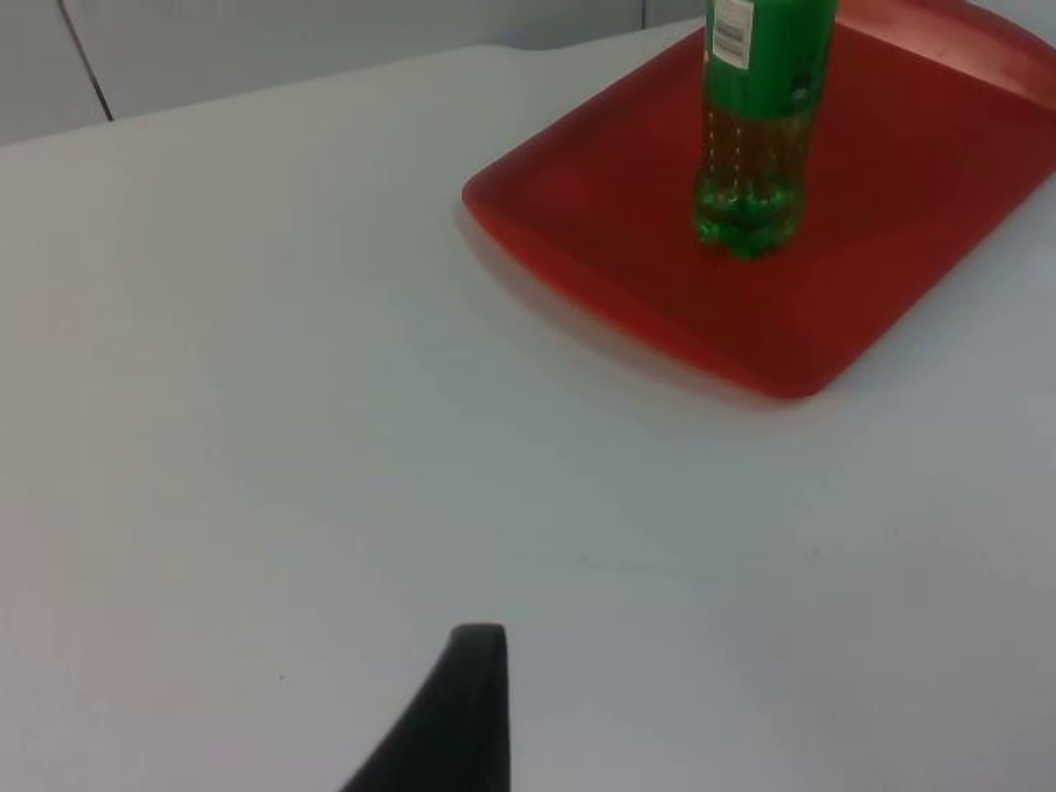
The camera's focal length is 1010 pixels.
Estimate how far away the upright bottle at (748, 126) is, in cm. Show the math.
Actual span ≈ 5.6 cm
Endpoints: (703, 123), (812, 131)
Apparent span = √((812 − 703)² + (131 − 123)²) = 109 px
Distance = focal length × actual span ÷ apparent span = 1010 × 5.6 ÷ 109 = 51.9 cm
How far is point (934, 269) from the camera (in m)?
0.561
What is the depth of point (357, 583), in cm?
45.8
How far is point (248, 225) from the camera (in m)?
0.628
